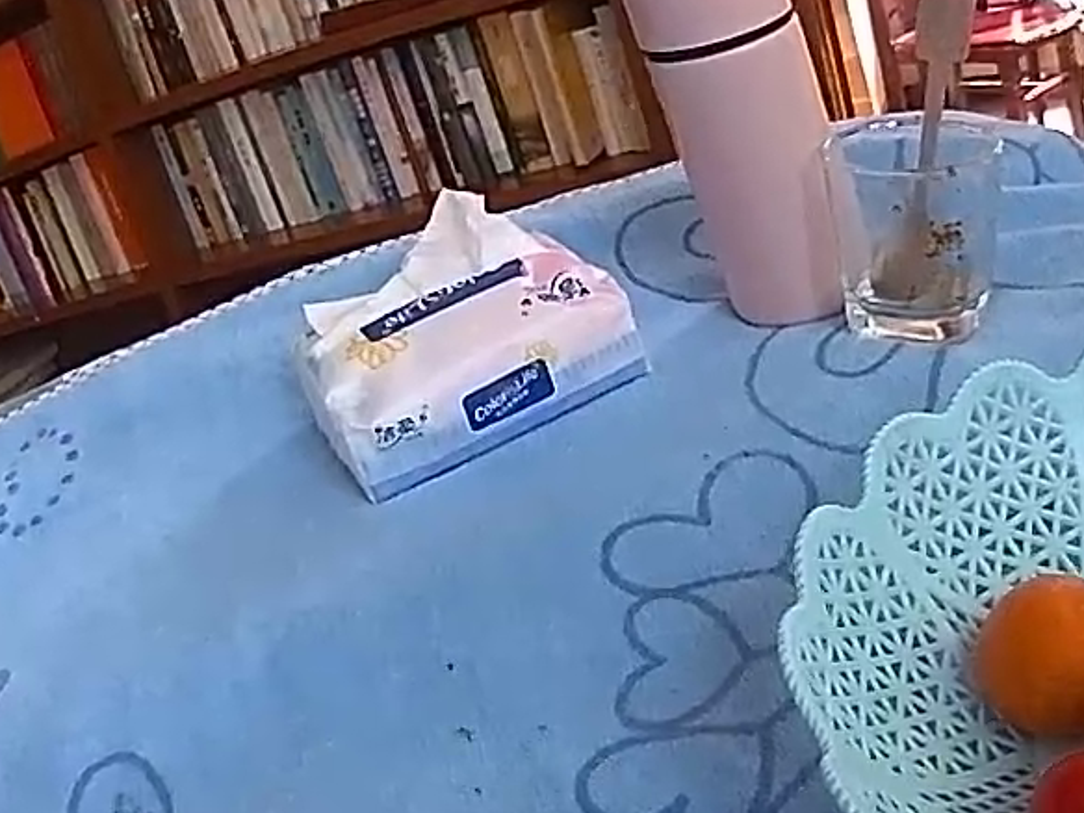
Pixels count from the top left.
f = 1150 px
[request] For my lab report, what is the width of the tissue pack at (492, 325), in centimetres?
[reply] Approximately 13cm.
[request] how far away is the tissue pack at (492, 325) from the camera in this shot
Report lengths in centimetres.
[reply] I'd say 44cm.
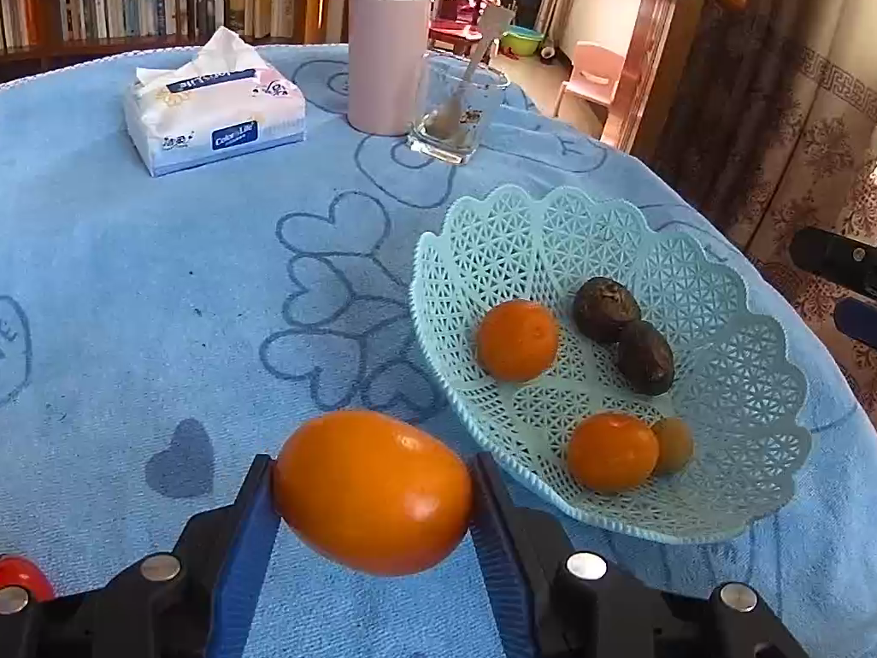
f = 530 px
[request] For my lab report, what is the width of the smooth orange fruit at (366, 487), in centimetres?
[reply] Approximately 4cm.
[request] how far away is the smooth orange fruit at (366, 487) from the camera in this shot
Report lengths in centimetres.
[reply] I'd say 10cm.
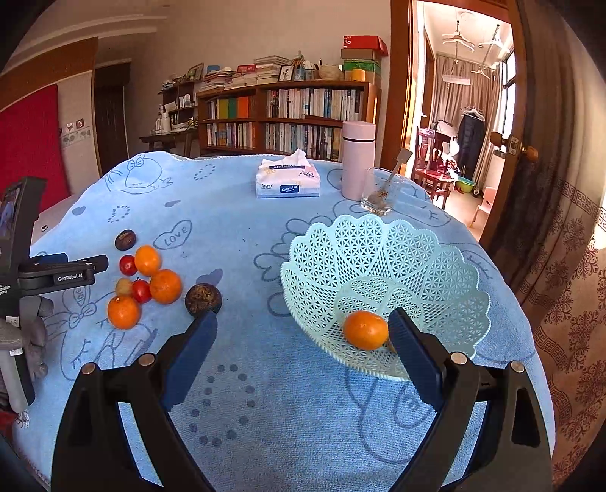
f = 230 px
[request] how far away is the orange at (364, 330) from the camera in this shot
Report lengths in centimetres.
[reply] I'd say 18cm.
